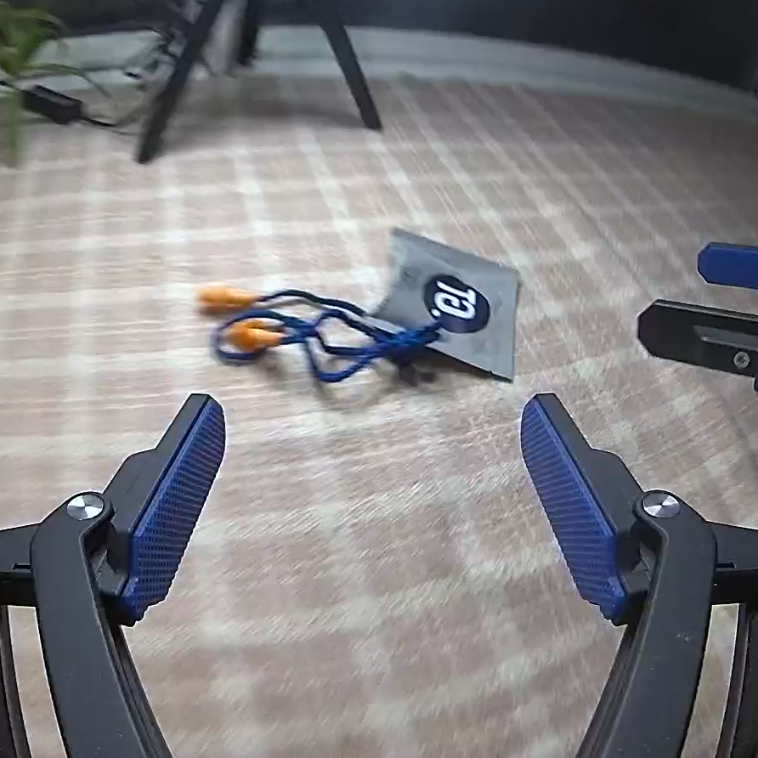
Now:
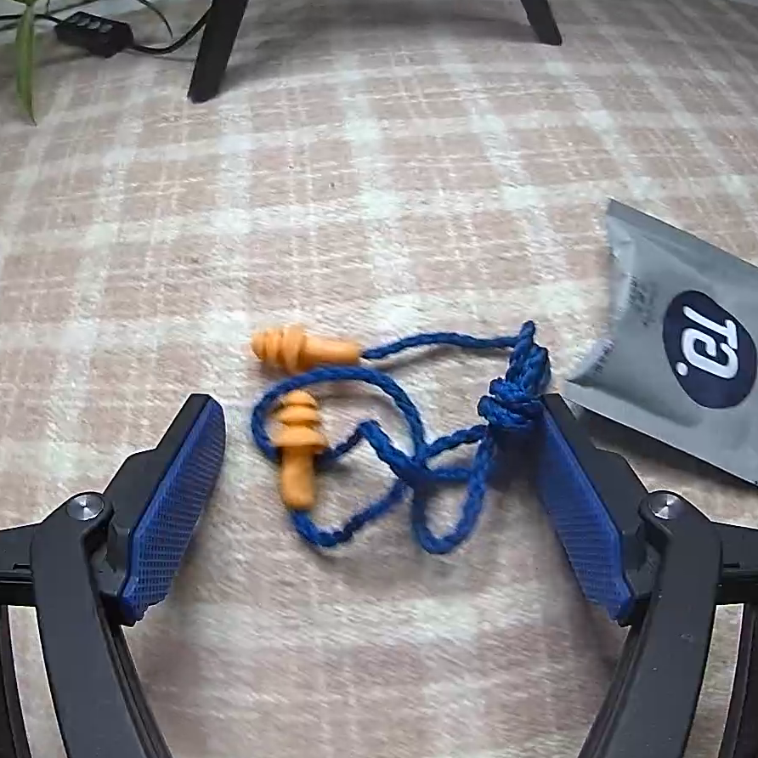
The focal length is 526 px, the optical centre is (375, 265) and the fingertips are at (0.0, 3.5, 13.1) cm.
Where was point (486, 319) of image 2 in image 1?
[323, 285]
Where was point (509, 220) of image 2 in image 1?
[336, 237]
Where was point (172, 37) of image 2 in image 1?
[116, 116]
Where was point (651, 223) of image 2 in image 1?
[417, 239]
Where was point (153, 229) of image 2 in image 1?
[123, 240]
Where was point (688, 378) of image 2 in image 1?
[439, 315]
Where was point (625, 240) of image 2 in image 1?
[399, 247]
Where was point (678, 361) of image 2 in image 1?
[433, 309]
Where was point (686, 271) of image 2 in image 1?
[440, 263]
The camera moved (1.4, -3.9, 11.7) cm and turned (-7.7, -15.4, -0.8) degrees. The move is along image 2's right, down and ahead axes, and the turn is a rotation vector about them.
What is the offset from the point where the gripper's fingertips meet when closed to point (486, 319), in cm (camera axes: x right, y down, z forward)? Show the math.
In image 1: (323, 285)
Lens distortion: small
Without the rotation = (323, 285) rotated by (7.7, 15.4, 0.8) degrees = (466, 214)
Shift in y = 214 - 319 = -105 px
Pixels from centre = 214 - 265 = -51 px
Depth = (focal length * move down - pixels from centre * move ahead) / shift = (526 * (-3.9) - (-51) * 11.7) / (-105) = (-2051.4 - (-596.7)) / (-105) = -1454.7 / (-105) = 13.9 cm
Right of the camera = (x - centre x) * depth / focal length = (486 - 375) * 13.9 / 526 = 2.9 cm
Down from the camera = (y - centre y) * depth / focal length = (319 - 265) * 13.9 / 526 = 1.4 cm
Offset = (right, down, depth) - fingertips = (2.9, 1.4, 13.9) - (0.0, 3.5, 13.1) = (2.9, -2.1, 0.8) cm
If I closed now, would that point be between the fingertips? no
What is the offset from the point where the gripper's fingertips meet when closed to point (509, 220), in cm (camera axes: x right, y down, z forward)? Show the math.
In image 1: (336, 237)
Lens distortion: small
Without the rotation = (336, 237) rotated by (7.7, 15.4, 0.8) degrees = (480, 164)
Shift in y = 164 - 220 = -56 px
Pixels from centre = 164 - 265 = -101 px
Depth = (focal length * move down - pixels from centre * move ahead) / shift = (526 * (-3.9) - (-101) * 11.7) / (-56) = (-2051.4 - (-1181.7)) / (-56) = -869.7 / (-56) = 15.5 cm
Right of the camera ≈ 4.1 cm
Down from the camera ≈ -1.4 cm
Offset = (right, down, depth) - fingertips = (4.1, -1.4, 15.5) - (0.0, 3.5, 13.1) = (4.1, -4.9, 2.4) cm
If I closed now, would that point be between the fingertips? no
